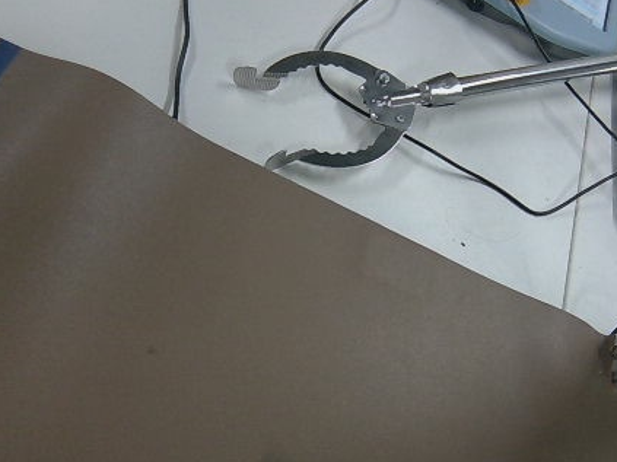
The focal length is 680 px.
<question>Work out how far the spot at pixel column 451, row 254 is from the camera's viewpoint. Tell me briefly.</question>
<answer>0.521 m or so.</answer>
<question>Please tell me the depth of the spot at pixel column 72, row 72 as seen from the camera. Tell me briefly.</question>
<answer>It's about 0.349 m away.</answer>
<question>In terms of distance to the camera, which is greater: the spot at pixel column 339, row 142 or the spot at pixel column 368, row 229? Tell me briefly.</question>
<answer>That would be the spot at pixel column 339, row 142.</answer>
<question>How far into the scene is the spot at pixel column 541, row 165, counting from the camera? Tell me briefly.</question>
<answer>I'd say 0.598 m.</answer>
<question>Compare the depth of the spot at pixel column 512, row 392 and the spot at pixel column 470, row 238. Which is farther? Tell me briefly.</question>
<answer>The farther one is the spot at pixel column 470, row 238.</answer>
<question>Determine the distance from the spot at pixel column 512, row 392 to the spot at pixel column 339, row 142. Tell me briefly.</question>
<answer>It's about 0.245 m.</answer>
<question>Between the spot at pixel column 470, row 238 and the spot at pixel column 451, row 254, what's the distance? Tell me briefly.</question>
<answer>About 0.026 m.</answer>
